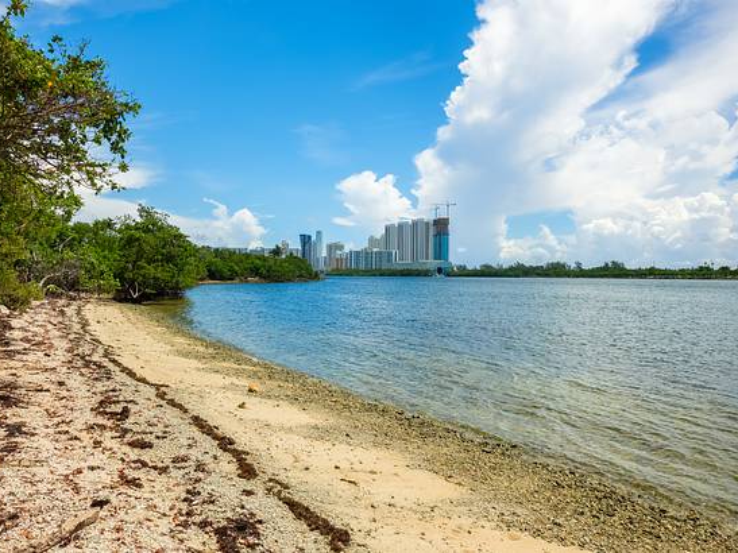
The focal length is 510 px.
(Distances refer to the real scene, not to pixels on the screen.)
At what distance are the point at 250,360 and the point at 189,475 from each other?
15.8 meters

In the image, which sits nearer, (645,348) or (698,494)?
(698,494)

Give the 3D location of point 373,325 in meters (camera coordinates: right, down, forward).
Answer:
(0.29, 4.20, 43.09)

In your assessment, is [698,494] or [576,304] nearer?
[698,494]

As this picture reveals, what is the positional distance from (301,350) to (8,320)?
14834 mm

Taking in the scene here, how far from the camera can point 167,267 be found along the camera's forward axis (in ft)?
193

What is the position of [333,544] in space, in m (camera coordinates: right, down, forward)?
(-0.45, 3.42, 6.44)

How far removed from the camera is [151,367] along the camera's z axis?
1768cm

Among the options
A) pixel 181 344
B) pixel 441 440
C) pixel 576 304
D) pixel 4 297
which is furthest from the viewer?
pixel 576 304

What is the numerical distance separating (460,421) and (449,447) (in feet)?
9.89

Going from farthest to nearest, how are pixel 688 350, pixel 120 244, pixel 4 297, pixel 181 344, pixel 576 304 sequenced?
pixel 576 304 > pixel 120 244 > pixel 688 350 > pixel 181 344 > pixel 4 297

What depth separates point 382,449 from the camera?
1129 cm

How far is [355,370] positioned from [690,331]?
112 feet

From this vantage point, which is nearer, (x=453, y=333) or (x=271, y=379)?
(x=271, y=379)

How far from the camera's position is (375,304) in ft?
247

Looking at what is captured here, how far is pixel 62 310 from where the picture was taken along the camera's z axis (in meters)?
35.6

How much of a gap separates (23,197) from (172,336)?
20.2 m

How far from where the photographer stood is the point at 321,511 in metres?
7.39

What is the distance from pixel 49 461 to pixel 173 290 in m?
61.1

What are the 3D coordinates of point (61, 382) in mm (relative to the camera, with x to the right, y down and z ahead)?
(-8169, 2813, 13073)

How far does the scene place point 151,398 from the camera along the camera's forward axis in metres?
12.7

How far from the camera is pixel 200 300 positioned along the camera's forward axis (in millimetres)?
72649

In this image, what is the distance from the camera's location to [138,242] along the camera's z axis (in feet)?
185
